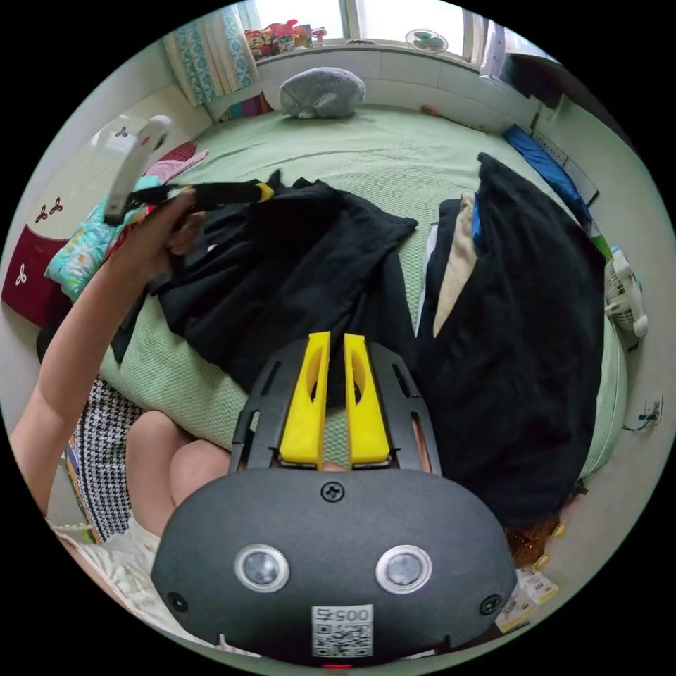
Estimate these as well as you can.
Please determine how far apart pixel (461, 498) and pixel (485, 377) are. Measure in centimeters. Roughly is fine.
roughly 8 cm
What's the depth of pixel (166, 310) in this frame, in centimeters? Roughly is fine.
30 cm from the camera.
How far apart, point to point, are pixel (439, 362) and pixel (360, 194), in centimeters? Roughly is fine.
Just about 41 cm.
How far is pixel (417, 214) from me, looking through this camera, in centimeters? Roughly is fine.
Around 33 cm.
